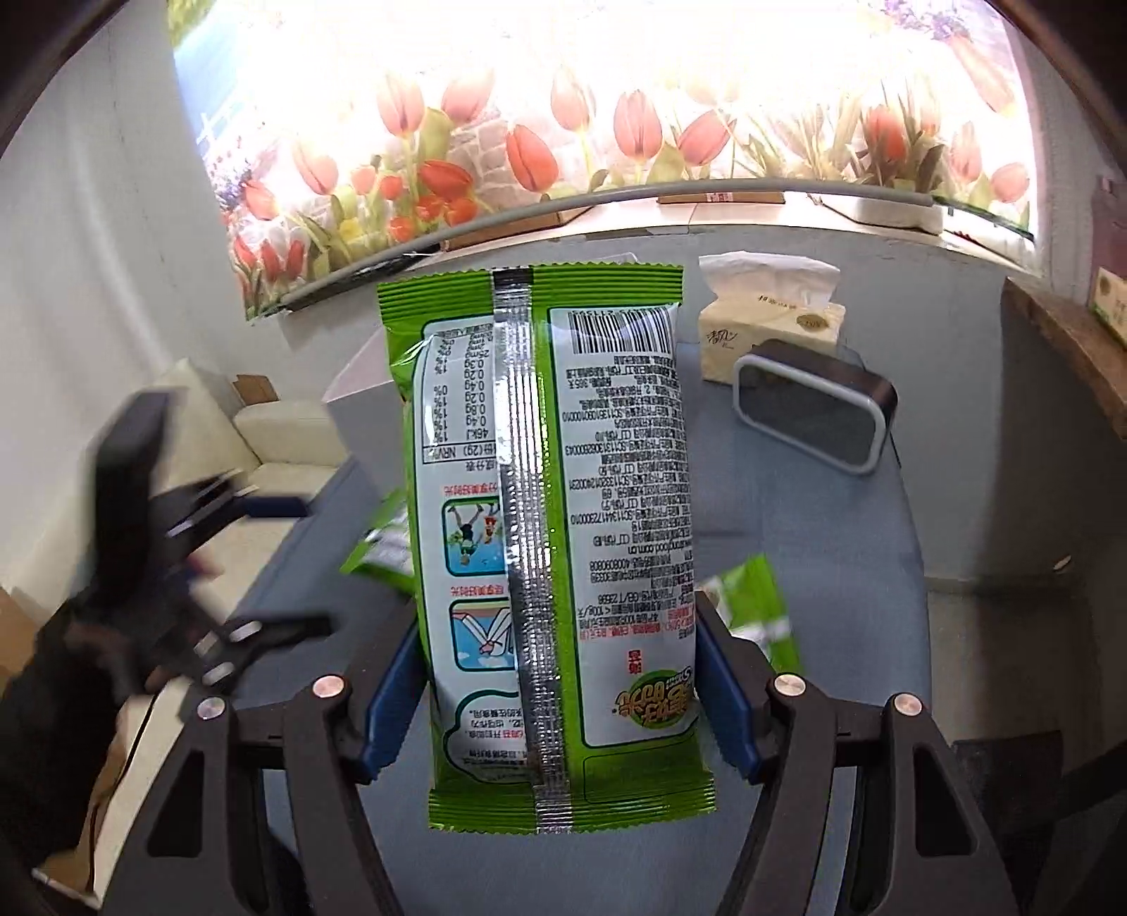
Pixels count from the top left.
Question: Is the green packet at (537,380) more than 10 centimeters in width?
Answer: no

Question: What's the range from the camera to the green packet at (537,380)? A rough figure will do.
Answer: 9 centimeters

